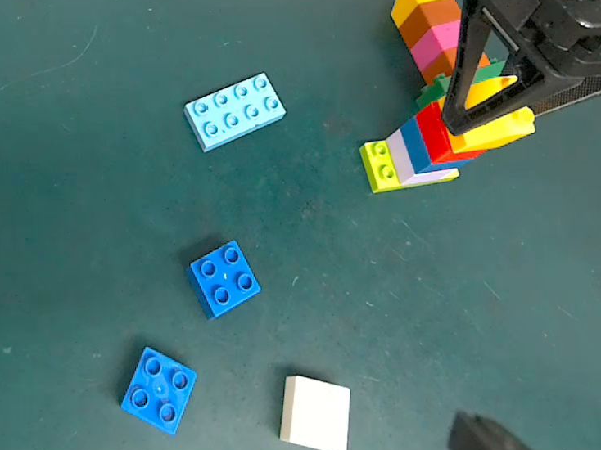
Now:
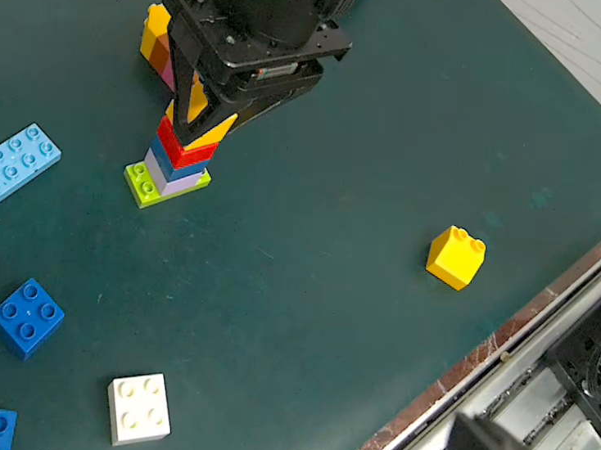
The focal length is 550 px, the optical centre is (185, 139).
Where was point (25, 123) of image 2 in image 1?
[254, 71]
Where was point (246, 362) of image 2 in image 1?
[441, 406]
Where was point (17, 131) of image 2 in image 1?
[245, 77]
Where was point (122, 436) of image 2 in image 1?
[293, 435]
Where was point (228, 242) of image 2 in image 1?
[448, 263]
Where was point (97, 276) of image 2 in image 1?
[297, 257]
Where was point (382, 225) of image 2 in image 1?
out of view
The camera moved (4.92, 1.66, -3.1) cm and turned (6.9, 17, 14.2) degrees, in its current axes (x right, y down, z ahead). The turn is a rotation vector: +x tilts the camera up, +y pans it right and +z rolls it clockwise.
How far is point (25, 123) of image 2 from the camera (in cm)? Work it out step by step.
Match in image 1: (254, 71)
Lens distortion: small
Corrected for the turn = (254, 71) rotated by (-6.9, -17, -14.2) degrees = (80, 143)
Parallax in x = 80 - 25 = 55 px
Pixels from centre = 80 - 185 = -105 px
Depth = (focal length * move right - pixels from centre * move ahead) / parallax = (550 * 4.92 - (-105) * (-3.1)) / 55 = (2706 - 325.5) / 55 = 2380.5 / 55 = 43.3 cm
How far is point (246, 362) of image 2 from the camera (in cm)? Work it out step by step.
Match in image 1: (441, 406)
Lens distortion: small, but non-square pixels can throw off triangulation
Estimated depth ~ 37.8 cm
